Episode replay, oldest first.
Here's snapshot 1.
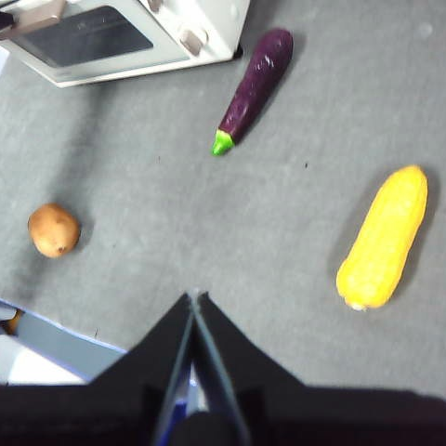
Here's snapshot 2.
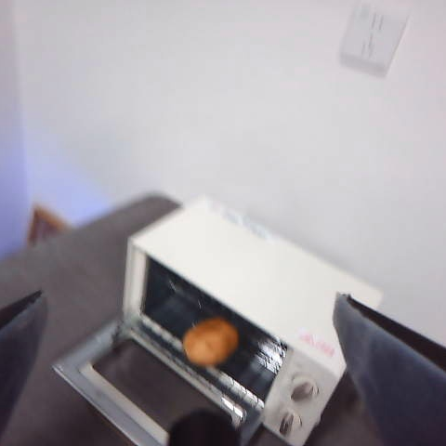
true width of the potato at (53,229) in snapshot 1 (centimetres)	7.8
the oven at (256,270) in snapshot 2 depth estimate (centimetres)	65.2
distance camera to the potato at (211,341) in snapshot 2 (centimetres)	60.6
